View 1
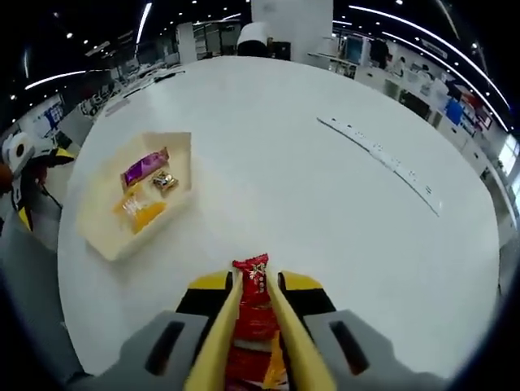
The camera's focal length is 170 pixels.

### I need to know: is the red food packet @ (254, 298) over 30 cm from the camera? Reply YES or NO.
NO

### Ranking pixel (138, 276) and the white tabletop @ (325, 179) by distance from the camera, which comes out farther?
the white tabletop @ (325, 179)

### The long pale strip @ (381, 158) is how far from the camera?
23.1 cm

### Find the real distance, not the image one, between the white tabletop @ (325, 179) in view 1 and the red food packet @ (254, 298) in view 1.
16.0 cm

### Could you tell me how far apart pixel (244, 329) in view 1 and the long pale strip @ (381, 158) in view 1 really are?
30.6 cm

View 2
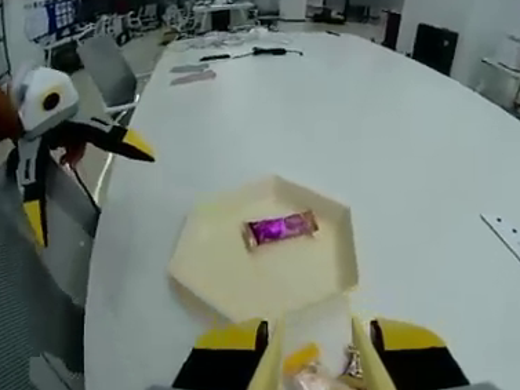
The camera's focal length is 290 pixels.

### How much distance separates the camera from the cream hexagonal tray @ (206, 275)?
32.0 cm

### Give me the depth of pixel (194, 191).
44.3 cm

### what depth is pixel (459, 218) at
36.5 cm

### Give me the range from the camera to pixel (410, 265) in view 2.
31.4 cm

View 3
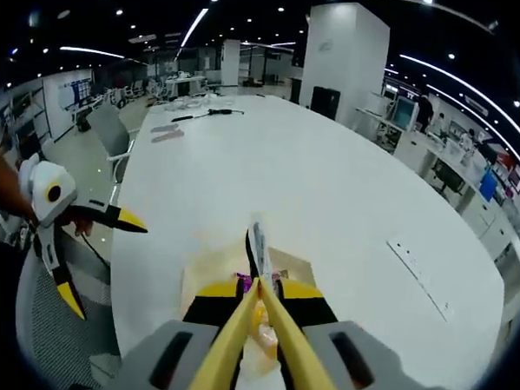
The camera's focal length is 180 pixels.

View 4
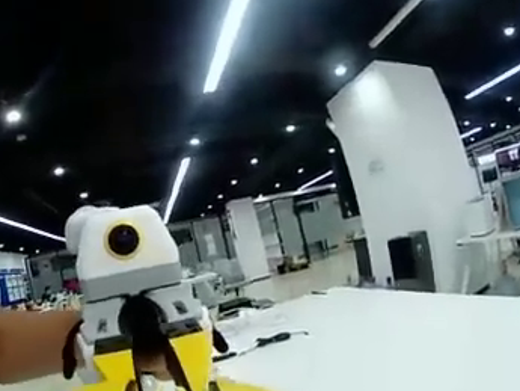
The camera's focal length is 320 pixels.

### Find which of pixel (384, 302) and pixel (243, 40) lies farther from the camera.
pixel (243, 40)

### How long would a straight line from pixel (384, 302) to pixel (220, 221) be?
448.1 cm

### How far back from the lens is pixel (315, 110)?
410.1 cm

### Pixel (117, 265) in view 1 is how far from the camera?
13.8 cm

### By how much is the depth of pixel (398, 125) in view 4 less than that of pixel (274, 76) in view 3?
274.7 cm

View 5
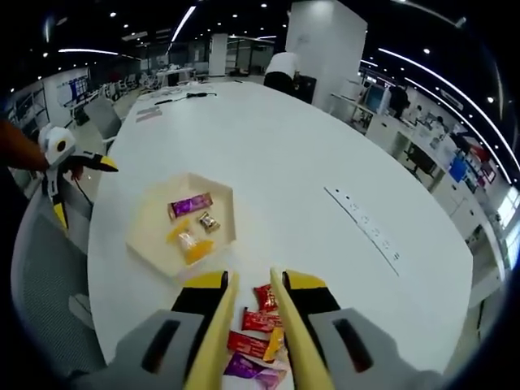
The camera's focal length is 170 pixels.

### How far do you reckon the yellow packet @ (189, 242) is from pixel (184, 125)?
54.6 cm

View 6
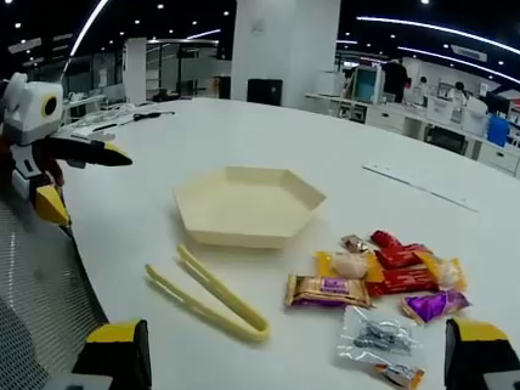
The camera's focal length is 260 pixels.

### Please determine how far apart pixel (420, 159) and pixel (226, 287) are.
72.9 cm

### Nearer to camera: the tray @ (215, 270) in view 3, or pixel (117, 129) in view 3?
the tray @ (215, 270) in view 3

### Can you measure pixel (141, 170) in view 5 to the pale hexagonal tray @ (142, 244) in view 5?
24.2 cm

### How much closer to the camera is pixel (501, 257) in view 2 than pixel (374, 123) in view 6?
196.0 cm

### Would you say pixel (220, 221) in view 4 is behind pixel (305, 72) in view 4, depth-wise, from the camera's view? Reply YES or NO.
YES

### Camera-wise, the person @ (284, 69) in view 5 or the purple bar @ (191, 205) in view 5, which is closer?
the purple bar

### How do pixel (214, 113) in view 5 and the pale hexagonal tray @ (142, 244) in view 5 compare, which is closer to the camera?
the pale hexagonal tray @ (142, 244) in view 5

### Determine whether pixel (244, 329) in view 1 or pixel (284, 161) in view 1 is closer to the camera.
pixel (244, 329) in view 1

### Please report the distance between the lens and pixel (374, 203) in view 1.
17.9 cm

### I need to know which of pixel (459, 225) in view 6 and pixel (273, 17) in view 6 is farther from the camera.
pixel (273, 17) in view 6

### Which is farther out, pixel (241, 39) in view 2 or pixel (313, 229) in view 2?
pixel (241, 39) in view 2

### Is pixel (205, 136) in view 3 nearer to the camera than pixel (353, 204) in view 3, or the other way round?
pixel (353, 204) in view 3

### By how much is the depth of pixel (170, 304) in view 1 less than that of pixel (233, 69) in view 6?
321.3 cm

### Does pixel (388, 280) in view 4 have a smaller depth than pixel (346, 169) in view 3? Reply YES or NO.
NO

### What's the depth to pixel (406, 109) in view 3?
146.3 cm

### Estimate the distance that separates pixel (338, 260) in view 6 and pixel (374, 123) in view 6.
238.7 cm

